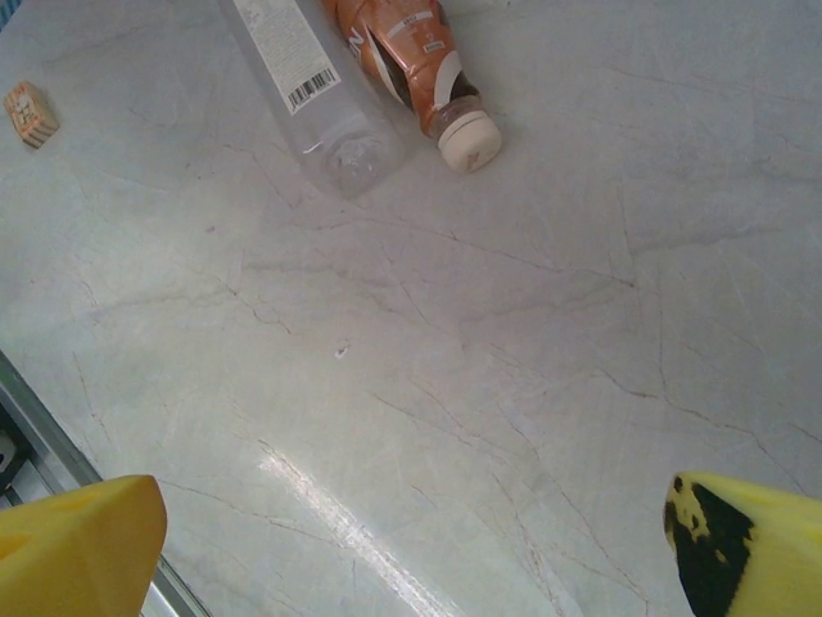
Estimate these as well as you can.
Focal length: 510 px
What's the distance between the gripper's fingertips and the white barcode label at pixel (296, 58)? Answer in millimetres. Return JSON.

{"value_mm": 263}

